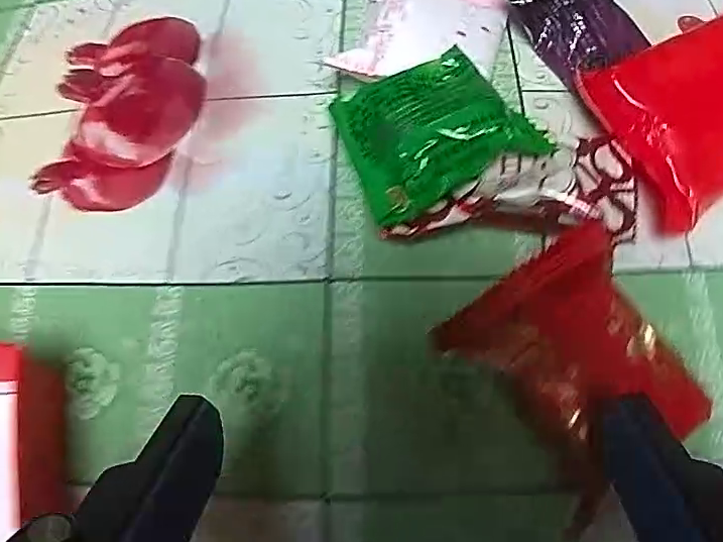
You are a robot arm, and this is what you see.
Q1. To line the red packet near (719, 96) up vertically with the shiny green packet near (428, 128) in the picture, must the red packet near (719, 96) slide to the right?
A1. no

Q2. Which way should the wrist shift in the image, right or left, to go from hovering above the red packet near (719, 96) to hovering above the shiny green packet near (428, 128)?
A2. left

